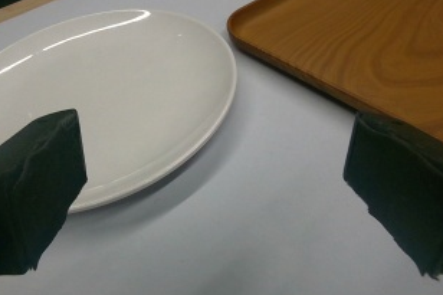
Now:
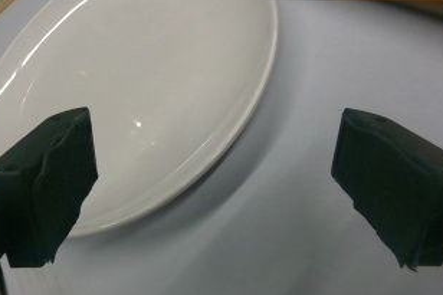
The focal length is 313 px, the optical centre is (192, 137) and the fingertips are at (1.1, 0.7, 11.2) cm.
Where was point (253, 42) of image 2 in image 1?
[216, 92]
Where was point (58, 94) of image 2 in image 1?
[36, 101]
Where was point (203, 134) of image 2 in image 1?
[163, 151]
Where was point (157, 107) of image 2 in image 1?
[127, 126]
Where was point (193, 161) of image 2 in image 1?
[153, 167]
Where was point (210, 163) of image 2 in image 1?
[170, 169]
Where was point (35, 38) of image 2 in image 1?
[23, 52]
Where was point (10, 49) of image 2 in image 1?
out of view
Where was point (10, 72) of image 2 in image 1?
out of view
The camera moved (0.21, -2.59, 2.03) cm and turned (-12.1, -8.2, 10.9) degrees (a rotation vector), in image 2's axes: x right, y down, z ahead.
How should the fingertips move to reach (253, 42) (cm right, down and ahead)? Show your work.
In image 1: (216, 92)
Lens distortion: small
With the camera's turn undone = (216, 92) rotated by (12.1, 8.2, -10.9) degrees = (248, 11)
Disparity in y = 11 − 42 = -31 px
Pixels from centre = 11 − 137 = -126 px
Depth = (focal length × move down − pixels from centre × move ahead) / disparity = (313 × (-2.59) − (-126) × 2.03) / (-31) = (-810.67 − (-255.78)) / (-31) = -554.89 / (-31) = 17.9 cm
Right of the camera = (x − centre x) × depth / focal length = (253 − 192) × 17.9 / 313 = 3.5 cm
Down from the camera = (y − centre y) × depth / focal length = (42 − 137) × 17.9 / 313 = -5.4 cm
From the fingertips = (right, down, depth) − fingertips = (3.5, -5.4, 17.9) − (1.1, 0.7, 11.2) = (2.4, -6.1, 6.7) cm
Would the fingertips close on that exact spot? no
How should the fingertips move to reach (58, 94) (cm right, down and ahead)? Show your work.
In image 1: (36, 101)
Lens distortion: small
With the camera's turn undone = (36, 101) rotated by (12.1, 8.2, -10.9) degrees = (74, 62)
Disparity in y = 62 − 94 = -32 px
Pixels from centre = 62 − 137 = -75 px
Depth = (focal length × move down − pixels from centre × move ahead) / disparity = (313 × (-2.59) − (-75) × 2.03) / (-32) = (-810.67 − (-152.25)) / (-32) = -658.42 / (-32) = 20.6 cm
Right of the camera = (x − centre x) × depth / focal length = (58 − 192) × 20.6 / 313 = -8.8 cm
Down from the camera = (y − centre y) × depth / focal length = (94 − 137) × 20.6 / 313 = -2.8 cm
From the fingertips = (right, down, depth) − fingertips = (-8.8, -2.8, 20.6) − (1.1, 0.7, 11.2) = (-9.9, -3.5, 9.4) cm
Would the fingertips close on that exact spot? no
